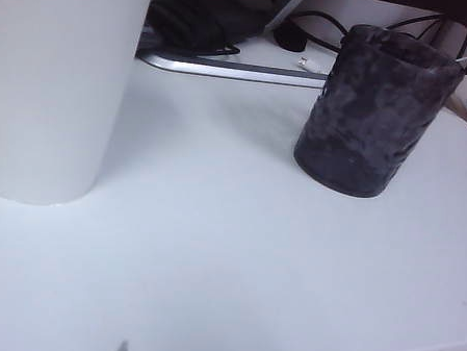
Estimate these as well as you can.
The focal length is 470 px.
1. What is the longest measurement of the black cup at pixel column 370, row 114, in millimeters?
116
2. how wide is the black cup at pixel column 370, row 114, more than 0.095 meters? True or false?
False.
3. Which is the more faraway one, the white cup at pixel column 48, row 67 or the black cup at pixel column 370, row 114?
black cup
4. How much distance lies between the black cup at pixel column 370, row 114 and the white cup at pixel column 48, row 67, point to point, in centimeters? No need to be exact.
21
